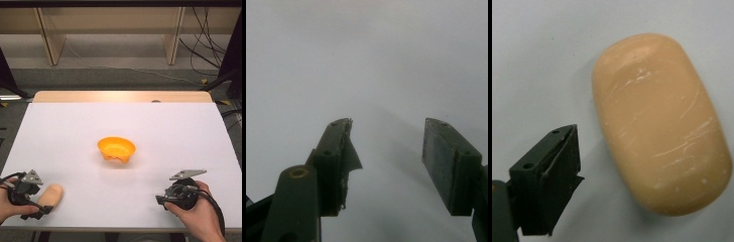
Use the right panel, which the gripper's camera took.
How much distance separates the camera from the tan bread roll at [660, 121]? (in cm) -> About 10.0cm
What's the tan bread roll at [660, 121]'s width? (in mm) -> About 53mm
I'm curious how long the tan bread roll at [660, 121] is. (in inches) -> About 3.5in
